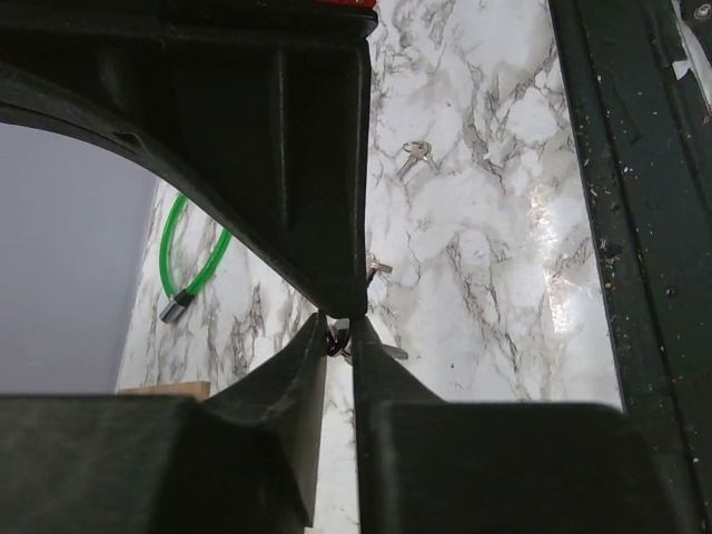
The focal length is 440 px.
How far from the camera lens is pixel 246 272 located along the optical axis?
1.877 feet

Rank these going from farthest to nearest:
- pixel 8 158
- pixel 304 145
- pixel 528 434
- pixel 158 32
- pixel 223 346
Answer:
pixel 8 158 → pixel 223 346 → pixel 304 145 → pixel 158 32 → pixel 528 434

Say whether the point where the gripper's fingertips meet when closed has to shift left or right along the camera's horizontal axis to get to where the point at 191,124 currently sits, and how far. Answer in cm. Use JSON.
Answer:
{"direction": "left", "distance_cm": 3.7}

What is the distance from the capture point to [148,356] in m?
0.666

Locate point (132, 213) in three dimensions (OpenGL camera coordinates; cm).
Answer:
(-41.4, 10.9, -79.3)

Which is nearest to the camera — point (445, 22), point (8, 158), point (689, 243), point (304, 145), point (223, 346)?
point (304, 145)

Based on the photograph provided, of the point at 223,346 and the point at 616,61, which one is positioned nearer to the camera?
the point at 616,61

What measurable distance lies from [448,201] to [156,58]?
13.11 inches

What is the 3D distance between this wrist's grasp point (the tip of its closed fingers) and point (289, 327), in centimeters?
35.3

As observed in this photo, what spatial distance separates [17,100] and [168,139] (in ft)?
0.115

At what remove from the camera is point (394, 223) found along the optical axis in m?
0.441

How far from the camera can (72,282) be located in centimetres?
68.4

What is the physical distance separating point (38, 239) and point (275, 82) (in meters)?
0.712

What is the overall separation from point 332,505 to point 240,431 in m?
0.396

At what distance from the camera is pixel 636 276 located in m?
0.299

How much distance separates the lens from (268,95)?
11.9 centimetres

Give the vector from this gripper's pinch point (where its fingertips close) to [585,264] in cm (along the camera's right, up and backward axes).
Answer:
(17.3, 2.5, -17.0)

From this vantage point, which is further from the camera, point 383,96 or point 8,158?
point 8,158

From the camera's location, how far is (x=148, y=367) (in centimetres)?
65.6

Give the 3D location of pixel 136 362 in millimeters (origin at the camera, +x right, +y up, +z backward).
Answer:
(-353, -142, -686)

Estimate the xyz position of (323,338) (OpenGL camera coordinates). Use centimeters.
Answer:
(-1.1, -2.1, -13.5)

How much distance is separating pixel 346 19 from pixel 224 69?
34 mm

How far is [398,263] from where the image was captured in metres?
0.425

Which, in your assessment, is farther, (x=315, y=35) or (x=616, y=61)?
(x=616, y=61)

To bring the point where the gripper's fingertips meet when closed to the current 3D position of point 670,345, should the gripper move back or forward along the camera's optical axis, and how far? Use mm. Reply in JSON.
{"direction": "forward", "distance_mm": 127}

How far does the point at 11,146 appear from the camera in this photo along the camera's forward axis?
2.132 ft

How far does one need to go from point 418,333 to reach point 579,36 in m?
0.295
